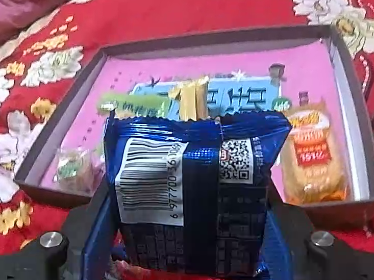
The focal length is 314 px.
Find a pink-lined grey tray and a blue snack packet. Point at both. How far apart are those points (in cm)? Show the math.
Pink-lined grey tray: pixel (355, 88), depth ≈ 25.1 cm
Blue snack packet: pixel (191, 194), depth ≈ 9.4 cm
Difference across the image ≈ 15.3 cm
Depth difference = 25.1 − 9.4 = 15.7 cm
Distance = √(difference across the image² + depth difference²) = √(15.3² + 15.7²) = 21.9 cm
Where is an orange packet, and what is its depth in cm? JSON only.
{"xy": [313, 163], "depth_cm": 20.4}
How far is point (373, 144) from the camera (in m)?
0.194
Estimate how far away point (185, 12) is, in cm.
50.5
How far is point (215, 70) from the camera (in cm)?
35.8
